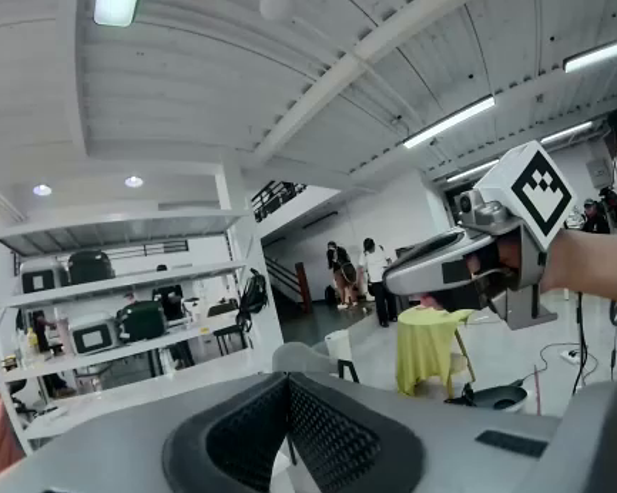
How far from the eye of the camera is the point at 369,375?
6.954 ft

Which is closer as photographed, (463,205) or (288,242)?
(463,205)

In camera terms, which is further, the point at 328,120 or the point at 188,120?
the point at 328,120

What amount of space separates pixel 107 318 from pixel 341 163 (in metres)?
3.80

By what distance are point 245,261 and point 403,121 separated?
9.328 ft

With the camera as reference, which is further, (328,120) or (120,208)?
(120,208)

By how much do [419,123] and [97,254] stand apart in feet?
12.50

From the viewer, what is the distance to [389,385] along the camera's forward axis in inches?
72.93

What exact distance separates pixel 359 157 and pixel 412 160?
1.41 m

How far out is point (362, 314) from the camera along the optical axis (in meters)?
3.80

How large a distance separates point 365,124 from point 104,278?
3.26 metres

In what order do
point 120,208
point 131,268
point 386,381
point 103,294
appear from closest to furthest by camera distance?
point 103,294, point 386,381, point 120,208, point 131,268

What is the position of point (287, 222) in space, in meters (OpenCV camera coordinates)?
(-0.515, -0.579, 5.226)

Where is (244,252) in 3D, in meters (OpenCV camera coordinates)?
(-0.655, 0.061, 2.139)

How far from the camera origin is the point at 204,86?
1507 mm

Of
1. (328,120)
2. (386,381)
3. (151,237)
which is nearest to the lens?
(151,237)

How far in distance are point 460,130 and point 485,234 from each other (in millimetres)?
4532

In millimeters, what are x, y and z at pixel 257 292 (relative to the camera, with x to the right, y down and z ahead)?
(-393, 356, 1595)

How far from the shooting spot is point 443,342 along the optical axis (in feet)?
4.06

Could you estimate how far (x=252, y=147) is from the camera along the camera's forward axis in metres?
2.59

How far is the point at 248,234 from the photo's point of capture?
7.390 feet

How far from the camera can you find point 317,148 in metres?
3.07

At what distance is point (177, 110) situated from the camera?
1.62 metres
